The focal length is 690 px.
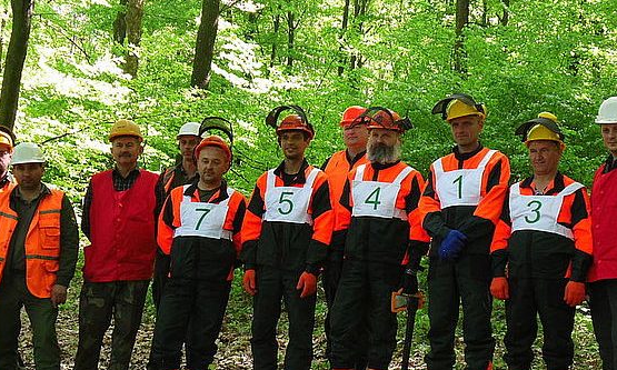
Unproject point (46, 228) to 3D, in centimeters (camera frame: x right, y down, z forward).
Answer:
(-239, 40, 645)

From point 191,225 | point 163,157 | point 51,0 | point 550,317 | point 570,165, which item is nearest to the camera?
point 550,317

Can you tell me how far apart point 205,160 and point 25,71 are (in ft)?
28.9

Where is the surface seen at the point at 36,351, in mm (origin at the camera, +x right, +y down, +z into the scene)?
(-2457, 1509, 6351)

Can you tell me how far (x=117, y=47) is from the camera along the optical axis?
13949mm

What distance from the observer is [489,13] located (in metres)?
21.5

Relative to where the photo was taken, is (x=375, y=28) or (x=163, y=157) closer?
(x=163, y=157)

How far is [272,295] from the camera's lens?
583cm

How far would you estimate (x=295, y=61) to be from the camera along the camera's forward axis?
2368cm

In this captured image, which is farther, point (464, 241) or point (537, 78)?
point (537, 78)

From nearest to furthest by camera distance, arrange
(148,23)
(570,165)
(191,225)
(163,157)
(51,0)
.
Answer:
(191,225) < (570,165) < (163,157) < (51,0) < (148,23)

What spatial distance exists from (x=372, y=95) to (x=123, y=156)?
5.30m

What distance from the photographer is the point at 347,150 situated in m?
6.51

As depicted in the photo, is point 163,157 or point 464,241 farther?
point 163,157

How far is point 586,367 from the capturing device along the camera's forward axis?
6838 millimetres

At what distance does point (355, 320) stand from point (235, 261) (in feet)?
3.94

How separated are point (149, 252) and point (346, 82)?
6891 mm

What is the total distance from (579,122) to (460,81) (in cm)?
170

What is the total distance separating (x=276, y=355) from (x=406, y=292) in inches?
50.4

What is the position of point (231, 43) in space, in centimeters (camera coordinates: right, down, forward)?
(-153, -283, 1408)

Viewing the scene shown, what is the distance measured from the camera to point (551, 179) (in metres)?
5.13

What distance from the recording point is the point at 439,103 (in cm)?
567

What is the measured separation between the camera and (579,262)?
4.81 meters
